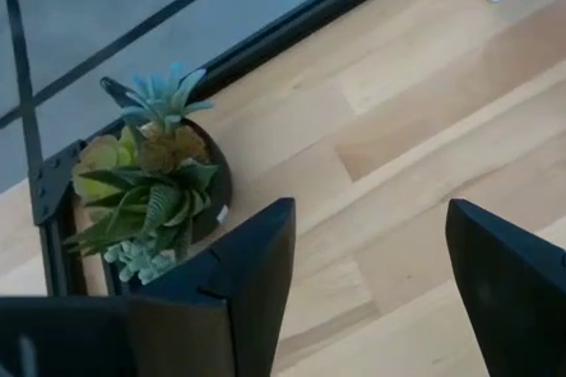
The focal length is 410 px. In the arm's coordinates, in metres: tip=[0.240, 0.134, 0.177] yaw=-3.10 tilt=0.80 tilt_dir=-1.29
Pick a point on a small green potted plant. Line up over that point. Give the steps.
Small green potted plant: pixel (153, 178)
Going straight down, the gripper lands at: (416, 292)
Error right in the picture ≈ -0.149 m
Error up in the picture ≈ 0.061 m
Picture right, in the arm's axes = (cos(yaw), sin(yaw)) = (cos(-3.10), sin(-3.10)) = (-0.999, -0.042)
Picture up, in the arm's axes = (-sin(yaw), cos(yaw)) = (0.042, -0.999)
Move = error right × picture right + error up × picture up = -0.149 × (-0.999, -0.042) + 0.061 × (0.042, -0.999) = (0.151, -0.055) m
Target = tip + move = (0.240, 0.134) + (0.151, -0.055) = (0.391, 0.079) m
Length of the move = √(0.151² + (-0.055)²) = 0.161 m
Lined up already (within 0.02 m)? 0.161 ≥ 0.02, so no
